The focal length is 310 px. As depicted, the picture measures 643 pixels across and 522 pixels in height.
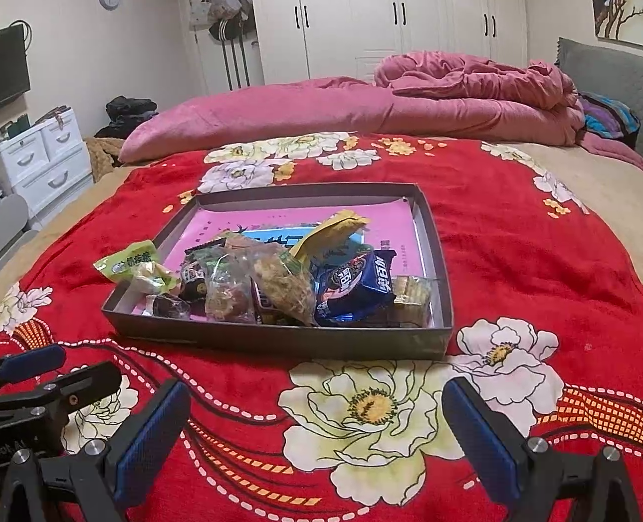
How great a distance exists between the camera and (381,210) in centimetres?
35.8

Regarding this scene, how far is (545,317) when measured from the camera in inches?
8.11

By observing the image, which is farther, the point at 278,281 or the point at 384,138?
the point at 384,138

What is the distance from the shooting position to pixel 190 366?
21.4 centimetres

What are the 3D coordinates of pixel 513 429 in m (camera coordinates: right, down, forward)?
(0.057, 0.048, 0.067)

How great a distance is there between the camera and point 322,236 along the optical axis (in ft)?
0.92

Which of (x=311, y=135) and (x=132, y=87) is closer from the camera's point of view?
(x=311, y=135)

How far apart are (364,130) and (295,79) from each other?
2120mm

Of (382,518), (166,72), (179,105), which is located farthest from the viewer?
(166,72)

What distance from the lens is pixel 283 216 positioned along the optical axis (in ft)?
1.24

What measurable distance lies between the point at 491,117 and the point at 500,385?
74.9cm

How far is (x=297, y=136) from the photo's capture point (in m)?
0.63

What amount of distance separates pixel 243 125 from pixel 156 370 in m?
0.61

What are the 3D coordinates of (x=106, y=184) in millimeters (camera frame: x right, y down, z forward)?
(-587, -227, 676)

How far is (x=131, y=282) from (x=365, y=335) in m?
0.24

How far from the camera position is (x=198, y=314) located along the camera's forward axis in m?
0.25

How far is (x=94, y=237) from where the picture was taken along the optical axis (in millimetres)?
404

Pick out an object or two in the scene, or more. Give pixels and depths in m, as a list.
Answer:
- shallow dark box (271,337): 0.207 m
- crumpled pink quilt (477,88): 0.682 m
- green packet (135,263): 0.285 m
- blue packet (357,283): 0.206 m
